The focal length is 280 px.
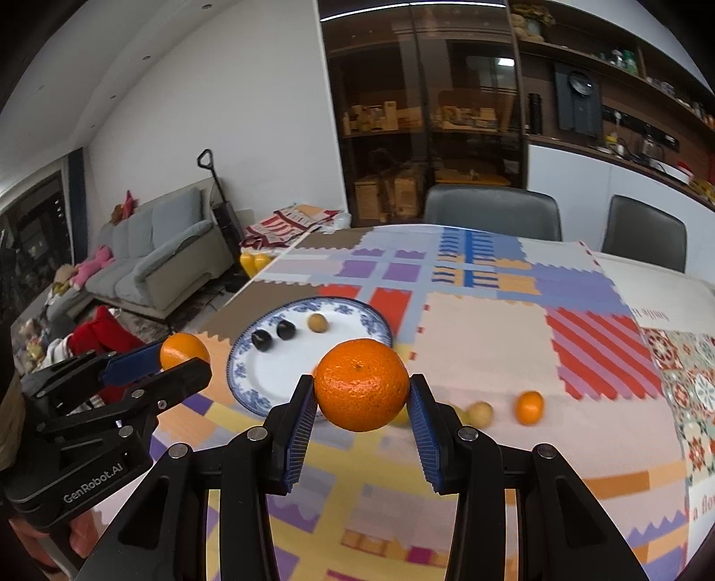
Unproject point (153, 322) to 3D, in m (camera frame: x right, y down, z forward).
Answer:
(-1.719, 0.113, 1.798)

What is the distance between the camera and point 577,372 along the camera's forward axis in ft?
0.839

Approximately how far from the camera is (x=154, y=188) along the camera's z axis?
2.036 metres

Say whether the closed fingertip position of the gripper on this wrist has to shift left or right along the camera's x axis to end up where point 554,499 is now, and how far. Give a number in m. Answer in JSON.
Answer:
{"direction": "right", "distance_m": 0.048}

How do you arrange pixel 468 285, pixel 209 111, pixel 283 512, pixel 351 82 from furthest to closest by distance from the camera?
pixel 209 111 > pixel 351 82 > pixel 468 285 > pixel 283 512

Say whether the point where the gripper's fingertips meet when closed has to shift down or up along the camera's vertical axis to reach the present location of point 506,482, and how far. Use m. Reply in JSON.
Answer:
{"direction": "down", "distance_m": 0.017}

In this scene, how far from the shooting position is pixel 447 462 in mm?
68

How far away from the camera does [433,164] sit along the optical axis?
1080 millimetres

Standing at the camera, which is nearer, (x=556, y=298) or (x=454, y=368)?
(x=454, y=368)

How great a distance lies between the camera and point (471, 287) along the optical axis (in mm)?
429

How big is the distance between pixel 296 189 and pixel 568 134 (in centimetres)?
168.5

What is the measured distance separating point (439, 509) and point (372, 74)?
148.7cm

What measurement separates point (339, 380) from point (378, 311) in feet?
0.996

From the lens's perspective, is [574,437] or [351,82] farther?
[351,82]

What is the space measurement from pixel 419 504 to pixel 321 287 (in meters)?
0.380

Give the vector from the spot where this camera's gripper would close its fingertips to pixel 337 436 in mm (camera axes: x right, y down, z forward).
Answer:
(-25, 89, 119)

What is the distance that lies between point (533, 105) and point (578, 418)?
133.1cm

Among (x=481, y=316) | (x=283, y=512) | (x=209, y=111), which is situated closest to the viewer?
(x=283, y=512)

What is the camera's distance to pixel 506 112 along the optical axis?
2.669 feet

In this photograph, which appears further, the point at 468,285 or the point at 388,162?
the point at 388,162

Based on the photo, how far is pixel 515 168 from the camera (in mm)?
1062

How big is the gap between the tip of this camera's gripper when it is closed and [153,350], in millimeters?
137

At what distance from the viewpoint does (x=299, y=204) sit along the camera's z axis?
1.727 m

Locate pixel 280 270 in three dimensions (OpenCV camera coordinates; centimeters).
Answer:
(-17.2, -8.0, 56.1)

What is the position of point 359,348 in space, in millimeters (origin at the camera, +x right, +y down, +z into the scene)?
(-1, 17, 112)

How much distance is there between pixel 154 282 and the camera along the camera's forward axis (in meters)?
1.410

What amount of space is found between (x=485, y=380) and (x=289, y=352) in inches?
9.67
